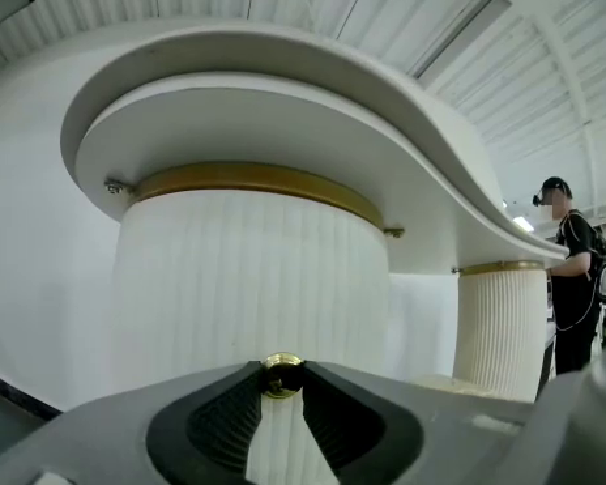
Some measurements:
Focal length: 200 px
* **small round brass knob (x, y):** [284, 377]
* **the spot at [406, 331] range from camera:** 75 centimeters
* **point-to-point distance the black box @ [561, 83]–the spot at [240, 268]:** black box not found
